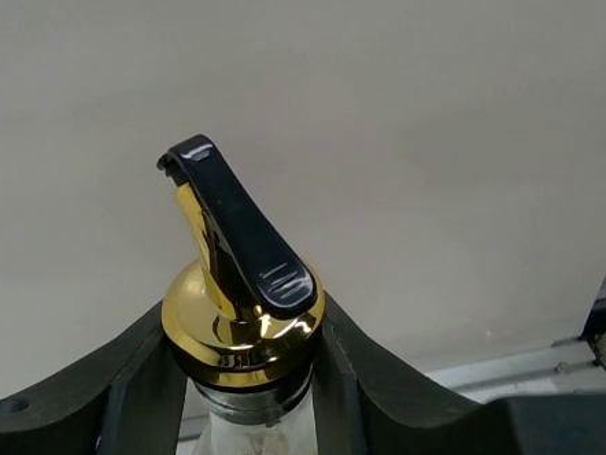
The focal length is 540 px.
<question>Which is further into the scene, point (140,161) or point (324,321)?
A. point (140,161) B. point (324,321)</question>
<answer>A.</answer>
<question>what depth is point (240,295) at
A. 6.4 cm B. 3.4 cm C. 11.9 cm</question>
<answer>C.</answer>
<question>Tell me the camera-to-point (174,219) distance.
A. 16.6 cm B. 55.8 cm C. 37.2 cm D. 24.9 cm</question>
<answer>C.</answer>
